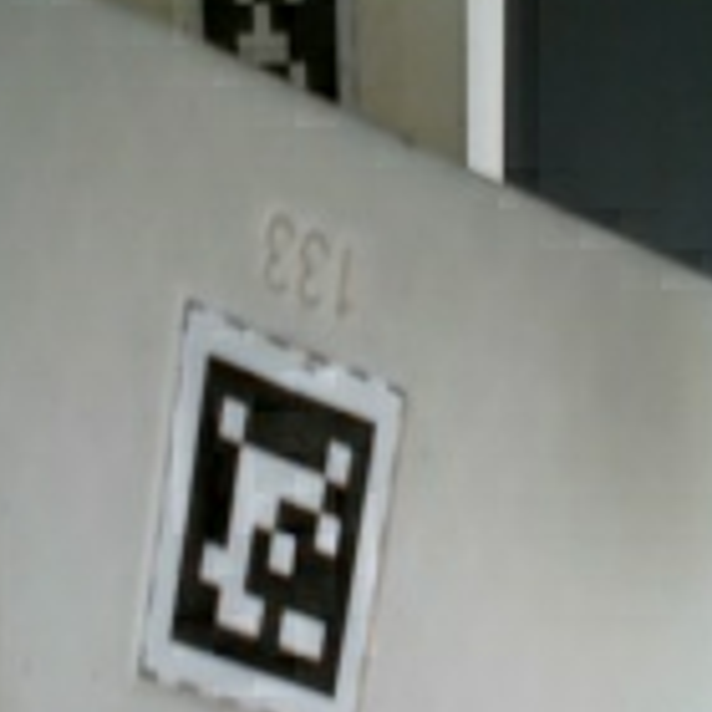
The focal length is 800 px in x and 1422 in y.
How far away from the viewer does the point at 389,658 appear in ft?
0.317

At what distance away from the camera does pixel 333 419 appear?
9.3 cm

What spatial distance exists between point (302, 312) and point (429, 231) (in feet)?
0.050

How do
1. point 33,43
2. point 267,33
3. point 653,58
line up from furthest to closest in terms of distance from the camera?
point 653,58 > point 267,33 > point 33,43

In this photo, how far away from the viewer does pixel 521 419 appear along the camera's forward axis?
0.094 metres

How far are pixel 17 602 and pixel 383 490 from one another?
42 mm

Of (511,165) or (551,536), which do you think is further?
(511,165)

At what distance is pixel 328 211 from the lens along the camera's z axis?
9.0 cm

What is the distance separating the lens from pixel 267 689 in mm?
96

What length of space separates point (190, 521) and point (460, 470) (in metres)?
0.032

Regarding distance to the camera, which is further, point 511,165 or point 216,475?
point 511,165

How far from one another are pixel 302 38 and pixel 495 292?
0.044m

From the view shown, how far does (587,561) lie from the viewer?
0.317 feet

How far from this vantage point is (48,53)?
8.6 cm

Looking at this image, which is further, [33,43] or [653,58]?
[653,58]

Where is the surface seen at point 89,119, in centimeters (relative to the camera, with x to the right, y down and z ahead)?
(-2.8, -1.4, 8.8)

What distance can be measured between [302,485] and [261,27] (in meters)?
0.046

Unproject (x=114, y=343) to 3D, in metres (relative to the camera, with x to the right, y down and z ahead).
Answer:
(-0.027, -0.001, 0.091)

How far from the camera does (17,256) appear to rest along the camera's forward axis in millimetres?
89

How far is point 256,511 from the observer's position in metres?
0.093

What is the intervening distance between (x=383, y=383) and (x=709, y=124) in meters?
0.202

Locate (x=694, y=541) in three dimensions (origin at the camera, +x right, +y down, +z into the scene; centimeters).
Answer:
(4.1, 1.3, 9.6)

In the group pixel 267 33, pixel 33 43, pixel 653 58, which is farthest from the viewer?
pixel 653 58
